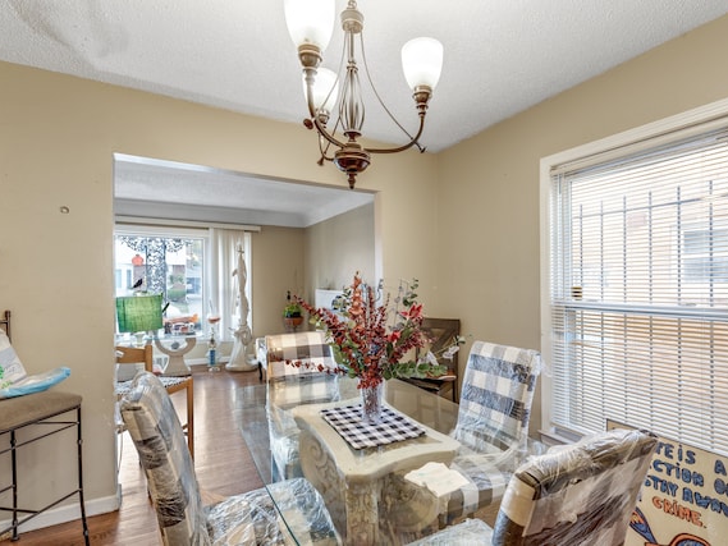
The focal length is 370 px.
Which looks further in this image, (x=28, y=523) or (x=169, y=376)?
(x=169, y=376)

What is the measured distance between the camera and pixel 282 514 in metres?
1.20

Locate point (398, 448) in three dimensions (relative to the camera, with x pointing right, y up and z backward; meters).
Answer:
(0.13, -0.66, -1.40)

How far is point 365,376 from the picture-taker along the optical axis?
4.95 feet

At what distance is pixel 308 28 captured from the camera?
1111 mm

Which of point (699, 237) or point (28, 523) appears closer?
point (699, 237)

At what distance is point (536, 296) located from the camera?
2.36 metres

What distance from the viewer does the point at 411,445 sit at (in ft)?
4.66

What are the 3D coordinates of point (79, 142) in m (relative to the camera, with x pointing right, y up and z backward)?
(-1.59, 0.73, -2.15)

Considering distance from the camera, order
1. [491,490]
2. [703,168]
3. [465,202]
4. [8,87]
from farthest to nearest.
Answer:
[465,202] → [8,87] → [703,168] → [491,490]

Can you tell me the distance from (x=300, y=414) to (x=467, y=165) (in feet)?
7.36

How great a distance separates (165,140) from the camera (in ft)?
7.67

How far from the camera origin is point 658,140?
68.8 inches

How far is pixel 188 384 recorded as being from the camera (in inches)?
105

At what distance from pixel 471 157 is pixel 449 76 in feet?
3.14

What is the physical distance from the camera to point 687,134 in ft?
5.39

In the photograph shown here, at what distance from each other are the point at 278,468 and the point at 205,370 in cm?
473

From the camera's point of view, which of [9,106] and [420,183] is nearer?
[9,106]

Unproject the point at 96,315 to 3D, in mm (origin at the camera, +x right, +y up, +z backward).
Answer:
(-1524, -242, -2187)

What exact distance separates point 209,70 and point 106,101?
2.19 ft

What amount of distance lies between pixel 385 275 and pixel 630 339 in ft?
5.65

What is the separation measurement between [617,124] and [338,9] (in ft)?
5.02

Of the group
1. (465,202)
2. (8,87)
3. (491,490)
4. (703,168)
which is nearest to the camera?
(491,490)
